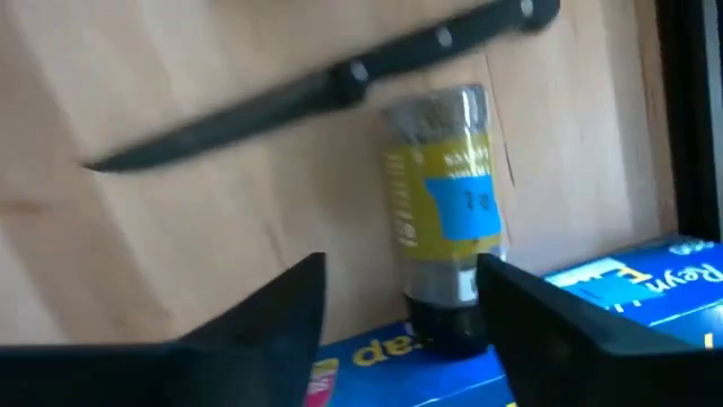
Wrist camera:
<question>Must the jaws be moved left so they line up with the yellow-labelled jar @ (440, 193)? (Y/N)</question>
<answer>N.</answer>
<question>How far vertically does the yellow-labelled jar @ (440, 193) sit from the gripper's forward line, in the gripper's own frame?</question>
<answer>Up by 1.0 cm.</answer>
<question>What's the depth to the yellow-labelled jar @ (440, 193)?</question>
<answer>14.1 cm.</answer>
